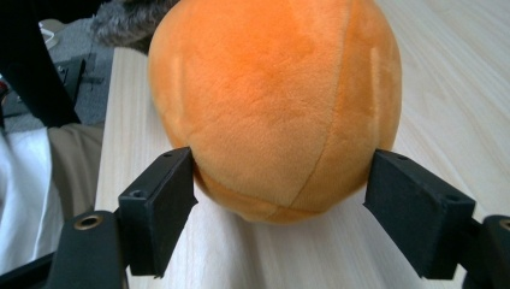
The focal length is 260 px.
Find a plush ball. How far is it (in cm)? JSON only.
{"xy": [274, 77], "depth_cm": 7.5}
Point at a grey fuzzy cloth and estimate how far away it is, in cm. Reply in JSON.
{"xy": [124, 23], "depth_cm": 14.1}
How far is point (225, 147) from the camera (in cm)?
8.0
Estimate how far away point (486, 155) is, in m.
0.171
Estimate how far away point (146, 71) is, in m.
0.228
